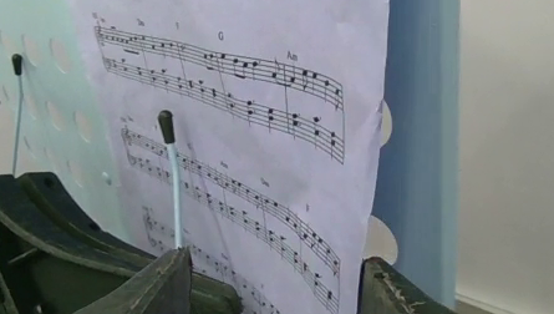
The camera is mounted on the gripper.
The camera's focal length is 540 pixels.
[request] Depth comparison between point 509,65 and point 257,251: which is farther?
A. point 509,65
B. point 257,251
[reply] A
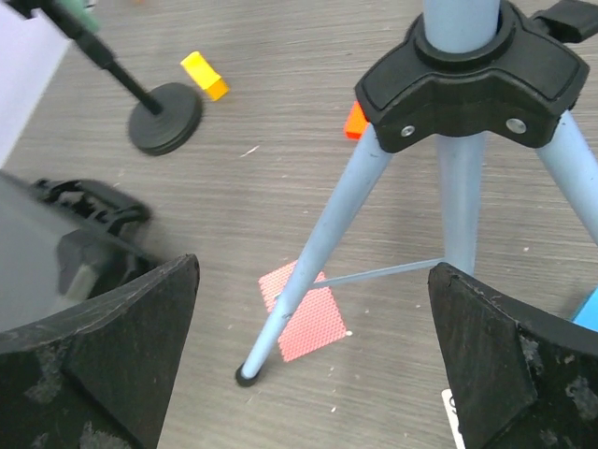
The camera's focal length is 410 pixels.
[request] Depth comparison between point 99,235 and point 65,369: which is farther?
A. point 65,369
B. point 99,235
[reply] B
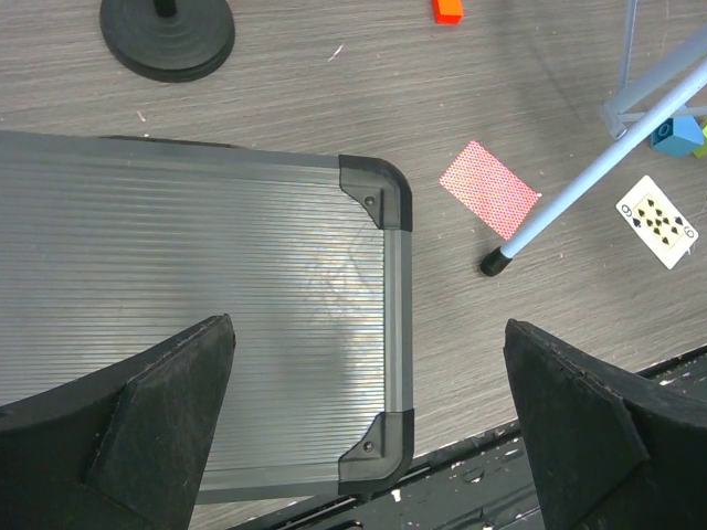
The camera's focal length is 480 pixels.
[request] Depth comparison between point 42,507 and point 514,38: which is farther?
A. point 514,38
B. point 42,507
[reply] A
